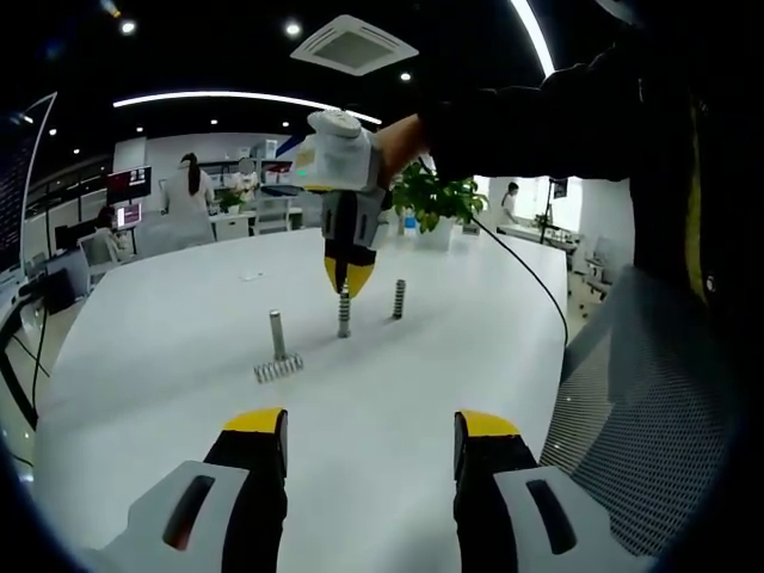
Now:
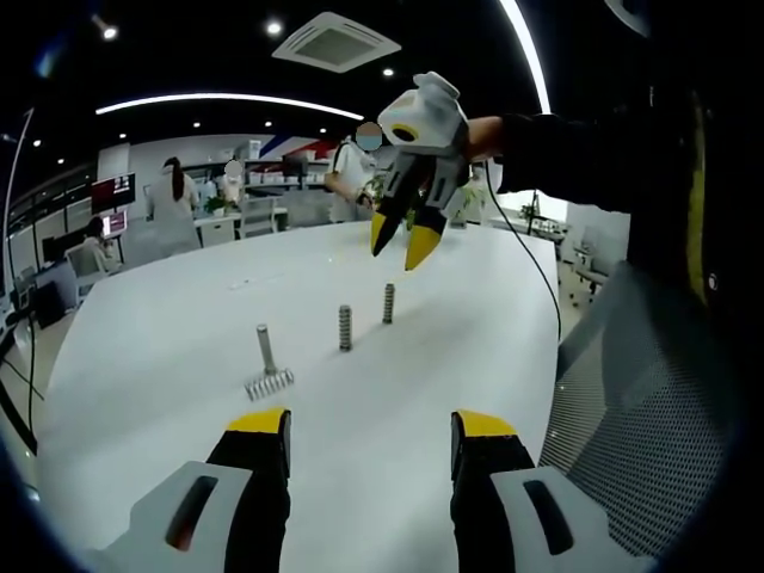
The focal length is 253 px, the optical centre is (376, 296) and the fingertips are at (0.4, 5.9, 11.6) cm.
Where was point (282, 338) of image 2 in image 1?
[292, 327]
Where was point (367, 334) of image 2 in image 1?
[376, 328]
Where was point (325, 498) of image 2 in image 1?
[324, 494]
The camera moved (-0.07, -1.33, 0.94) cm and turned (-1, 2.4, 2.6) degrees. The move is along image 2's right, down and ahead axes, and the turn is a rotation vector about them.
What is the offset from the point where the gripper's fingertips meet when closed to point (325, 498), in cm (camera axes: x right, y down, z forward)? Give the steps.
Same point in image 1: (324, 494)
Lens distortion: too large to triangulate
Depth ≈ 13.1 cm
Right of the camera ≈ -3.5 cm
Down from the camera ≈ 14.0 cm
From the fingertips = (right, down, depth) - fingertips = (-3.5, 14.0, 13.1) - (0.4, 5.9, 11.6) = (-3.9, 8.1, 1.5) cm
Between the fingers? no
